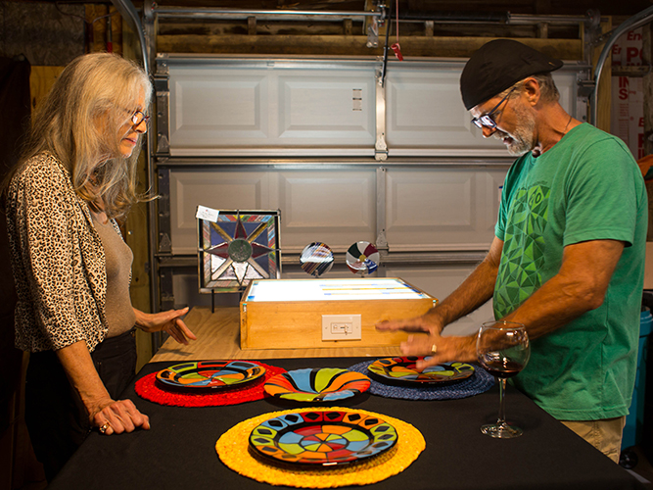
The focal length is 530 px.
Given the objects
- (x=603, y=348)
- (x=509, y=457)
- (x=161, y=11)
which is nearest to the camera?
(x=509, y=457)

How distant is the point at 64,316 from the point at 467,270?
2.73 meters

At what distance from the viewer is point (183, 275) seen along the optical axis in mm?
3378

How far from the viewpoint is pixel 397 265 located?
3.44 metres

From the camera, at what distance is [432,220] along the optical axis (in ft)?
11.3

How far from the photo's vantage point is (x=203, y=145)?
3.31m

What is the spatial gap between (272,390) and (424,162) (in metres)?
2.48

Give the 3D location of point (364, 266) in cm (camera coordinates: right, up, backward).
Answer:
(18, -10, -244)

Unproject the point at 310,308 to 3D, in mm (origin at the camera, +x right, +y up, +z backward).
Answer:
(-51, -206, -1715)

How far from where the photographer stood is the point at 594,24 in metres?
3.44

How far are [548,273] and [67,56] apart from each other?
3.22 meters

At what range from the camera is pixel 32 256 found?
117 centimetres

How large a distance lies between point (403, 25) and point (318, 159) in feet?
3.64

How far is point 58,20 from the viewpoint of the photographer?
10.9ft

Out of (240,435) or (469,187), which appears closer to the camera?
(240,435)

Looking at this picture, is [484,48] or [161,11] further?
[161,11]

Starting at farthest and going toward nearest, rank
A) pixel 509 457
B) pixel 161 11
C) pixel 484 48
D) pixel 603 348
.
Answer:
pixel 161 11
pixel 484 48
pixel 603 348
pixel 509 457

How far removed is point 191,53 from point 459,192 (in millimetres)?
1941

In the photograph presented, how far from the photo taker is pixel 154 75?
10.7 feet

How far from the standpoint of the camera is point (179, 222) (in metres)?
3.35

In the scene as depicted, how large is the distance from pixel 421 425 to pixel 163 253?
2613 millimetres

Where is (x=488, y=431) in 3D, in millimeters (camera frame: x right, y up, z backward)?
(310, -358, -1010)

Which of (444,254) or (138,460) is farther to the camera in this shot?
(444,254)
